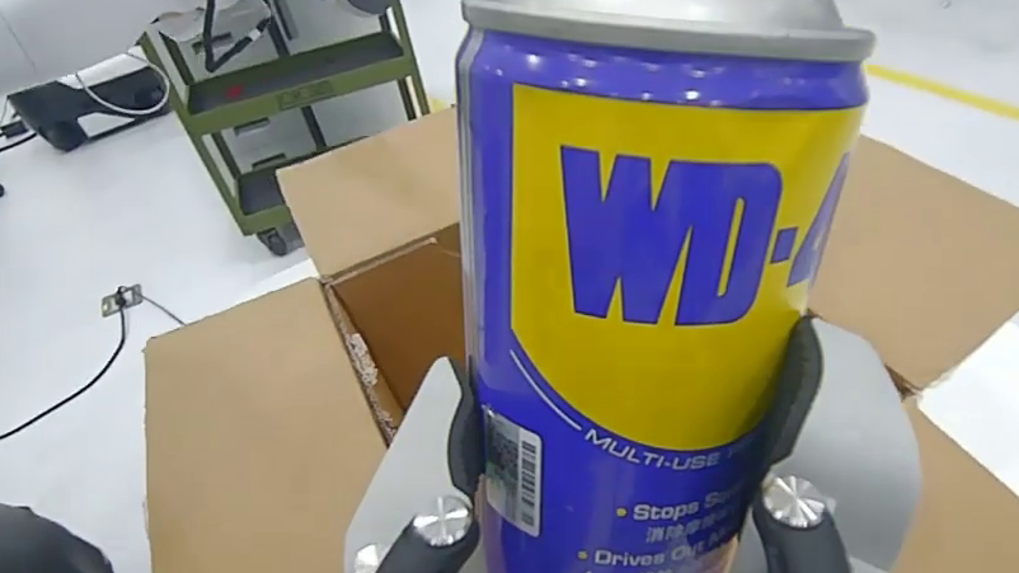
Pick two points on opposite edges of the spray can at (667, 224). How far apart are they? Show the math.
Physical span ≈ 5.6 cm
Opposite edges: (463, 224), (830, 224)
Span in pixels = 830 - 463 = 367 px
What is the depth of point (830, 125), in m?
0.079
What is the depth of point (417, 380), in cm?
52.0
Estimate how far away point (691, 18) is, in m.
0.073
